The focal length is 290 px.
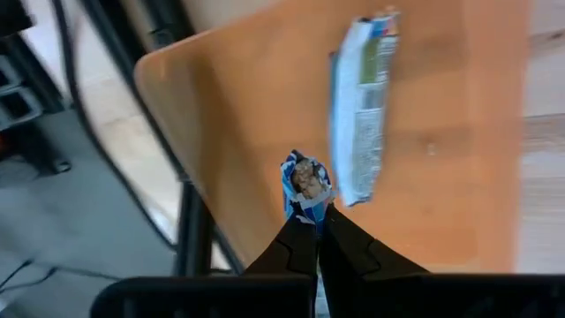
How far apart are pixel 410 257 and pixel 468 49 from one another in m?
0.226

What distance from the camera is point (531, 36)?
174 mm

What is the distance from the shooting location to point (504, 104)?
0.658ft

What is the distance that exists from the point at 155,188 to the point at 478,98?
399mm

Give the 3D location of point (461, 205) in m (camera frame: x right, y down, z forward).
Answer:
(0.161, 0.039, 0.259)

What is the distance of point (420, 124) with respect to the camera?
231 mm

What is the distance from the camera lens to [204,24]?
0.811ft

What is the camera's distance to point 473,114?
21.1 cm

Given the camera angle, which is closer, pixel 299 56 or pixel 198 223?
pixel 299 56

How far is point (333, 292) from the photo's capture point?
0.079 metres

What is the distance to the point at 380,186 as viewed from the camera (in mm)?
281

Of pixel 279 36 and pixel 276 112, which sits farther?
pixel 276 112

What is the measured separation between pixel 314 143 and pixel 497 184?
0.514ft

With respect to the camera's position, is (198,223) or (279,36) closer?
(279,36)

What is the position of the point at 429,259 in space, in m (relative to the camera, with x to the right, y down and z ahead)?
(0.159, 0.107, 0.312)

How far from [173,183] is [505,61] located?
373 millimetres

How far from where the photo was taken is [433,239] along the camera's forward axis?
29.4 centimetres
